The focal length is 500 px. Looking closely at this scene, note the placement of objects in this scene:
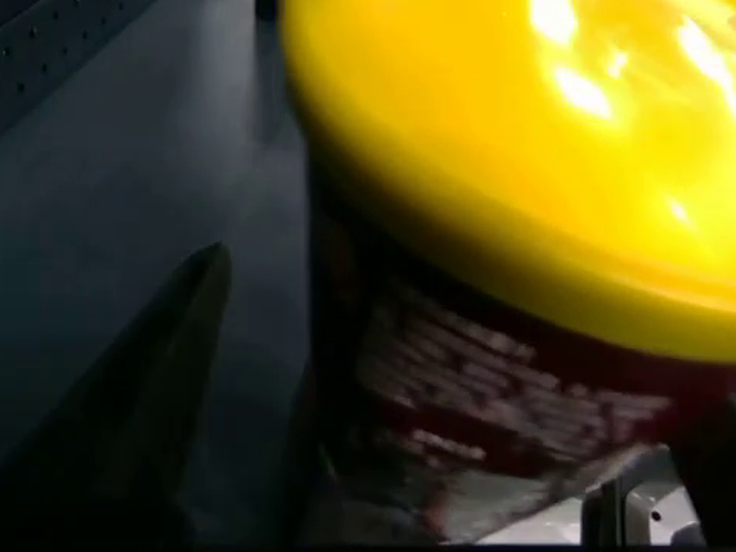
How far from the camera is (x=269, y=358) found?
0.254 m

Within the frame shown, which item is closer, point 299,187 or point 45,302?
point 45,302

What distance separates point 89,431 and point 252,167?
0.950 feet

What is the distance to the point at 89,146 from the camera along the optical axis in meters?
0.339

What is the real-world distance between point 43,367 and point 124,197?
11.8cm

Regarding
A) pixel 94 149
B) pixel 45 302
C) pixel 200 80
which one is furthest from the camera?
pixel 200 80

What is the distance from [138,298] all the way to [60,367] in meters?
0.049

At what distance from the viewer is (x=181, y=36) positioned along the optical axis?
445mm

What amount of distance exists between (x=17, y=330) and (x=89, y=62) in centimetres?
25.0

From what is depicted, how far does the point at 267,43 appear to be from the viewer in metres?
0.453

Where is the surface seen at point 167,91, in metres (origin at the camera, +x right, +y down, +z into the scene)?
(-0.152, -0.140, 0.389)

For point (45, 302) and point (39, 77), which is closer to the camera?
point (45, 302)

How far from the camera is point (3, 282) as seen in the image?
0.265 metres

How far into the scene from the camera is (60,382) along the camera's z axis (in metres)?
0.234

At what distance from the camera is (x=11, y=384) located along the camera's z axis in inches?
9.14

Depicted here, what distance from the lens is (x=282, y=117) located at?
1.264ft

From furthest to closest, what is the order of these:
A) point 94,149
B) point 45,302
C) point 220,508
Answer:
point 94,149
point 45,302
point 220,508

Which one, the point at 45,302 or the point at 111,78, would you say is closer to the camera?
the point at 45,302

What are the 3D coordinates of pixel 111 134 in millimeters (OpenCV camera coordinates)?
(-175, -97, 350)

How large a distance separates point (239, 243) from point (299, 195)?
5.6 centimetres

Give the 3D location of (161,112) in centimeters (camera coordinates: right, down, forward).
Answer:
(-14.9, -11.8, 37.2)

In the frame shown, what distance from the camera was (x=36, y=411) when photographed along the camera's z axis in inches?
8.86

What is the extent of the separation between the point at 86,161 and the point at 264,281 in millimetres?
151
